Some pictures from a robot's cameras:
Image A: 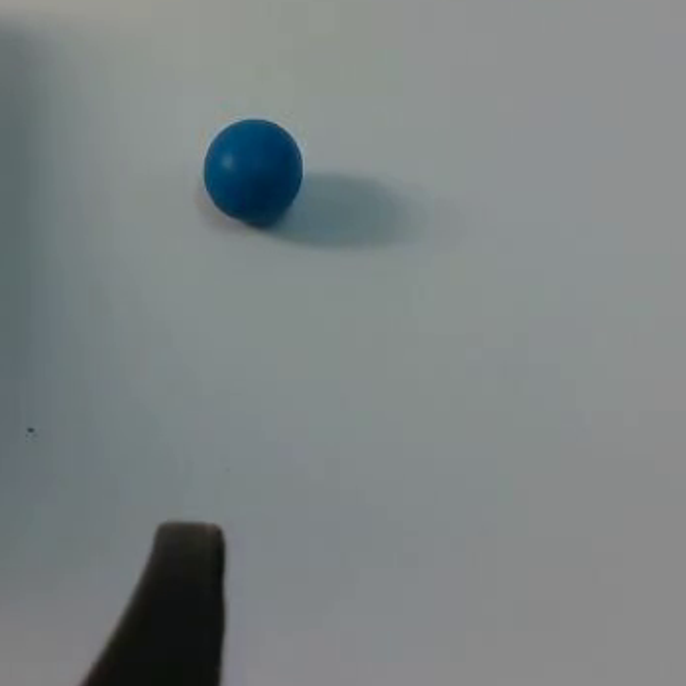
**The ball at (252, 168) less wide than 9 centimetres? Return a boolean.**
true

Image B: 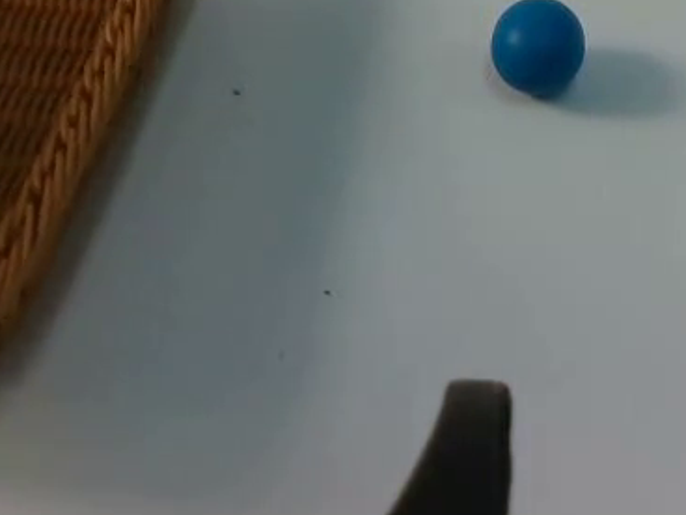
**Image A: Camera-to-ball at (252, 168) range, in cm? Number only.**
48

